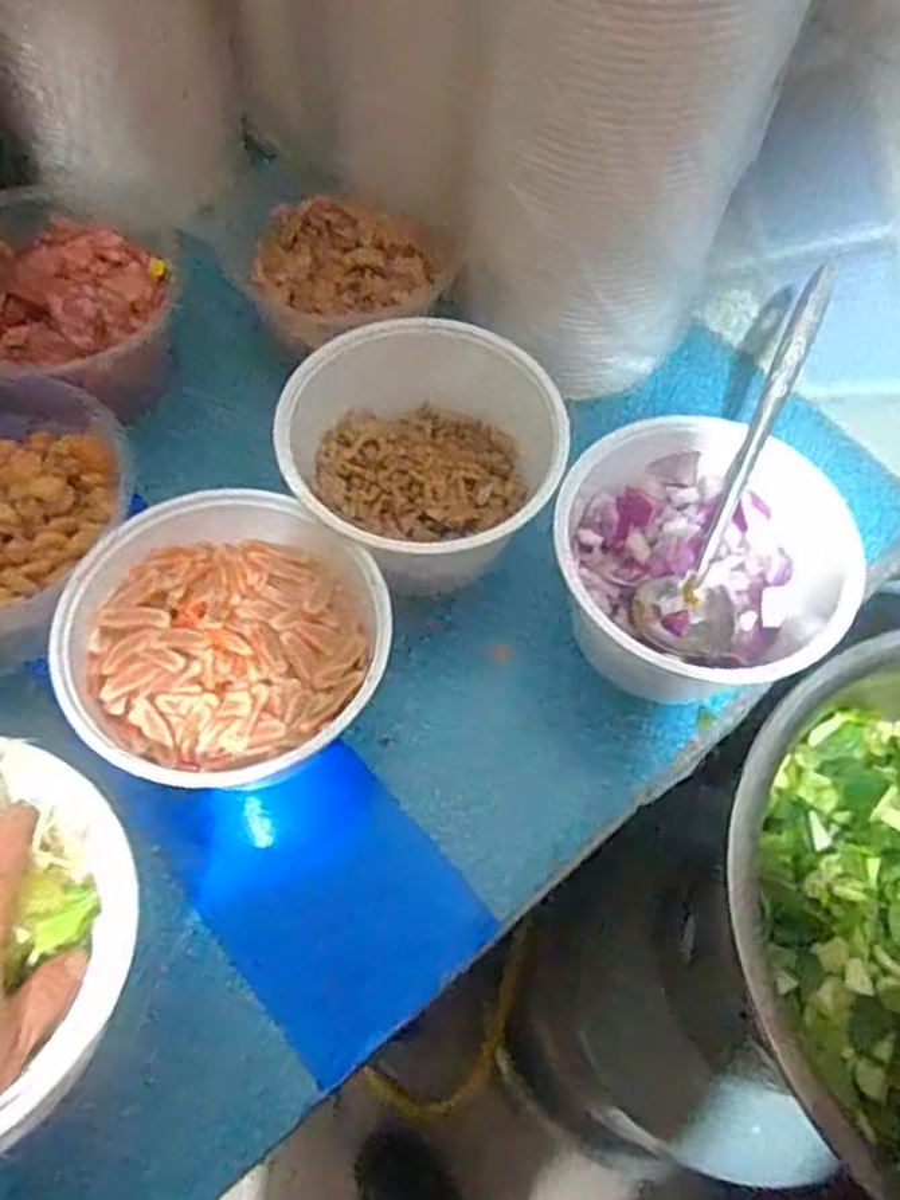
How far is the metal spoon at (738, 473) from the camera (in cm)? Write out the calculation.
Edge pixels: (832, 274), (638, 631)
Physical size parallel to the image plane ≈ 24.4 cm
Size in pixels = √((832 − 638)² + (631 − 274)²) = 406 px
Focal length ≈ 870 px
Depth = focal length × physical size ÷ size in pixels = 870 × 24.4 ÷ 406 = 52.3 cm
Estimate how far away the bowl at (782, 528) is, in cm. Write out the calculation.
Edge pixels: (554, 559), (865, 559)
Physical size parallel to the image plane ≈ 18.9 cm
Size in pixels = 865 − 554 = 311 px
Depth = focal length × physical size ÷ size in pixels = 870 × 18.9 ÷ 311 = 52.9 cm
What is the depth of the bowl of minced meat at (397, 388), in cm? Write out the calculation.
Edge pixels: (319, 347), (517, 533)
Physical size parallel to the image plane ≈ 17.3 cm
Size in pixels = √((517 − 319)² + (533 − 347)²) = 272 px
Depth = focal length × physical size ÷ size in pixels = 870 × 17.3 ÷ 272 = 55.3 cm
